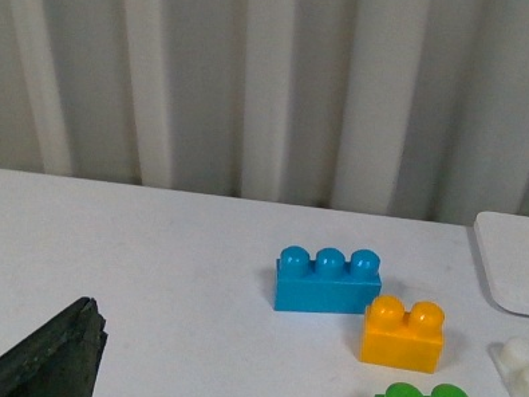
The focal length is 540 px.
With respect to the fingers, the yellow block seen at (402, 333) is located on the right.
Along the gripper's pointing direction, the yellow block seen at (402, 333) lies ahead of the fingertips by 0.254m.
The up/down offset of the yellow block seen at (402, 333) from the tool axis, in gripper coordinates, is 0.234m down.
